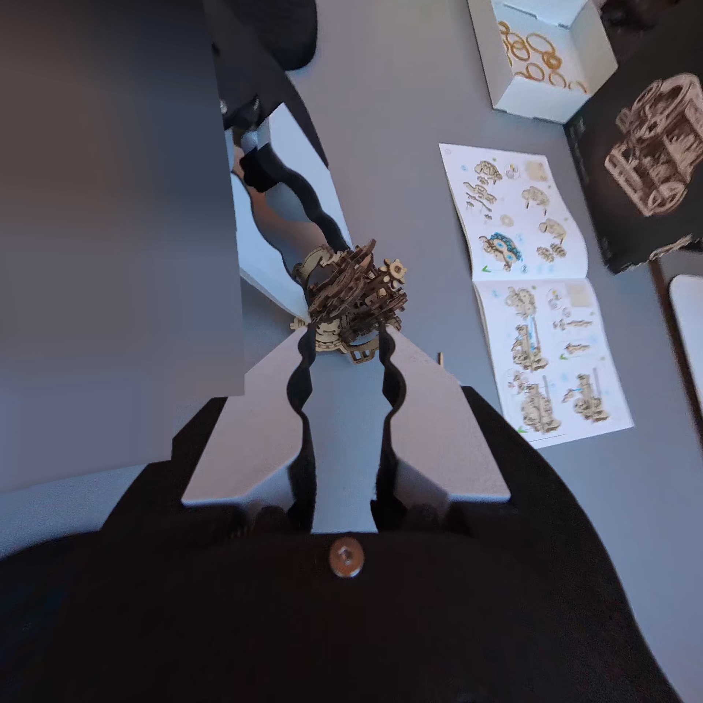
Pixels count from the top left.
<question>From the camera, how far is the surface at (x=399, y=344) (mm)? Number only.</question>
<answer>115</answer>
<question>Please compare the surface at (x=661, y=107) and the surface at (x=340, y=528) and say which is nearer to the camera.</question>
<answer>surface at (x=340, y=528)</answer>
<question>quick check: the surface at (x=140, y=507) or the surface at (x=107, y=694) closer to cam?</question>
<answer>surface at (x=107, y=694)</answer>
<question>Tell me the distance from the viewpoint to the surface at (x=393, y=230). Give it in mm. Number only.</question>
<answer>264</answer>
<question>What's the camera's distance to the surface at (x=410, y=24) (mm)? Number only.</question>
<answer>335</answer>
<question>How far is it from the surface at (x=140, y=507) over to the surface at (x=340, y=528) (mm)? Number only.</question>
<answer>165</answer>
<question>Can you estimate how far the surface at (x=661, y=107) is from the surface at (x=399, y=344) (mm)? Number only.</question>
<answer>379</answer>
